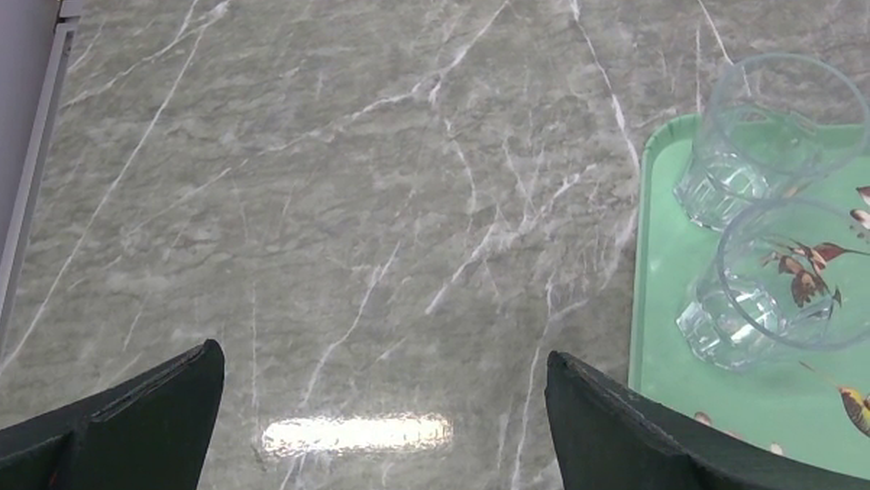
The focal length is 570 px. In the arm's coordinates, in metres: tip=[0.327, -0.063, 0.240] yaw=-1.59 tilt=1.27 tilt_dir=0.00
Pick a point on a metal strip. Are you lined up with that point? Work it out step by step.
Metal strip: pixel (16, 244)
Spot straight below the gripper: (419, 458)
Error right in the picture ≈ -0.326 m
Error up in the picture ≈ 0.167 m
Picture right, in the arm's axes = (cos(yaw), sin(yaw)) = (cos(-1.59), sin(-1.59)) = (-0.019, -1.000)
Picture up, in the arm's axes = (-sin(yaw), cos(yaw)) = (1.000, -0.019)
Move = error right * picture right + error up * picture up = -0.326 * (-0.019, -1.000) + 0.167 * (1.000, -0.019) = (0.173, 0.323) m
New position = tip + move = (0.327, -0.063) + (0.173, 0.323) = (0.500, 0.260) m
Length of the move = sqrt(0.173^2 + 0.323^2) = 0.366 m
Lined up (within 0.02 m)? 0.366 >= 0.02, so no
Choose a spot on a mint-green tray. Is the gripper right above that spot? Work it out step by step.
Mint-green tray: pixel (778, 403)
Spot straight below the gripper: (419, 458)
Error right in the picture ≈ 0.222 m
Error up in the picture ≈ 0.030 m
Picture right, in the arm's axes = (cos(yaw), sin(yaw)) = (cos(-1.59), sin(-1.59)) = (-0.019, -1.000)
Picture up, in the arm's axes = (-sin(yaw), cos(yaw)) = (1.000, -0.019)
Move = error right * picture right + error up * picture up = 0.222 * (-0.019, -1.000) + 0.030 * (1.000, -0.019) = (0.026, -0.223) m
New position = tip + move = (0.327, -0.063) + (0.026, -0.223) = (0.353, -0.286) m
Length of the move = sqrt(0.026^2 + (-0.223)^2) = 0.225 m
Lined up (within 0.02 m)? 0.225 >= 0.02, so no
